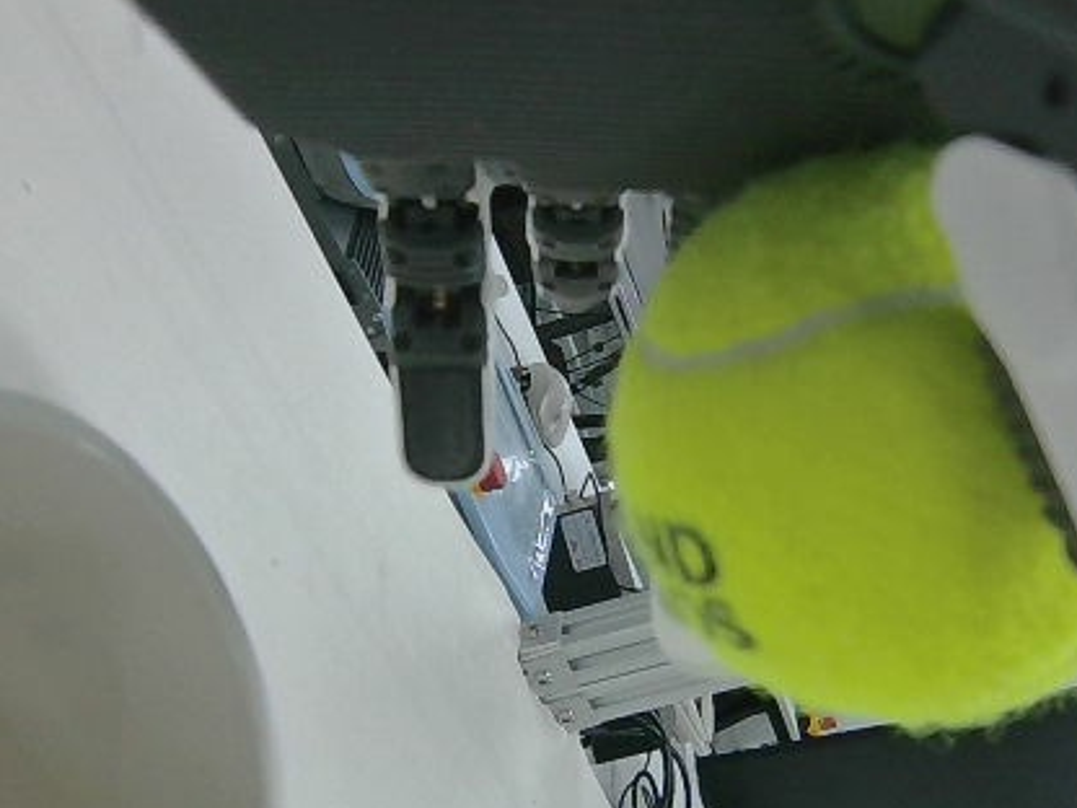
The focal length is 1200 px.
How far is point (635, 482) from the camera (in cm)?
10.9
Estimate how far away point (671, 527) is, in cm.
10.8
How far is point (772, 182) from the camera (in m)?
0.099
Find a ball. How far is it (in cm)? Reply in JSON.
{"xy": [840, 514], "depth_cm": 9.9}
